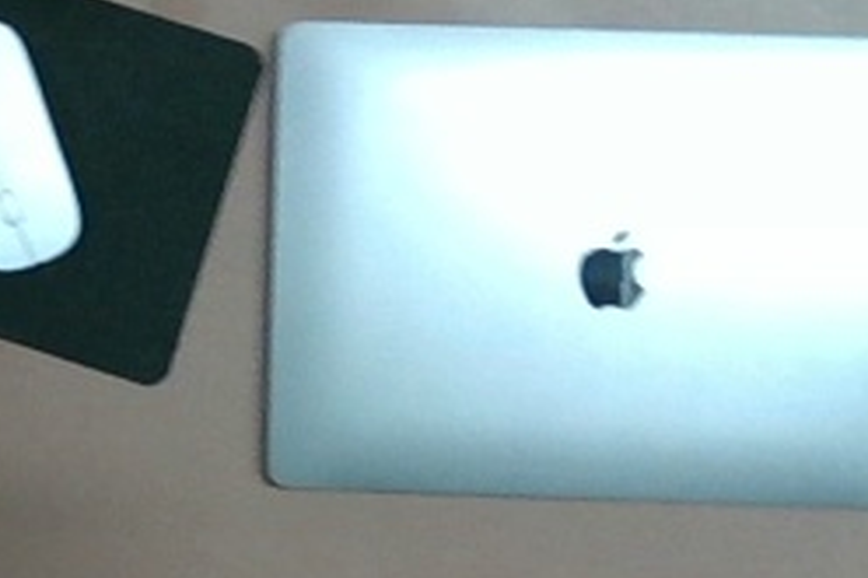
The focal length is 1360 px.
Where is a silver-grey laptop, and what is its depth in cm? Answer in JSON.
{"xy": [582, 264], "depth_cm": 61.4}
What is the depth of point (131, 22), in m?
0.616
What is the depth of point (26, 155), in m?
0.607
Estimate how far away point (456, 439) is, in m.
0.625
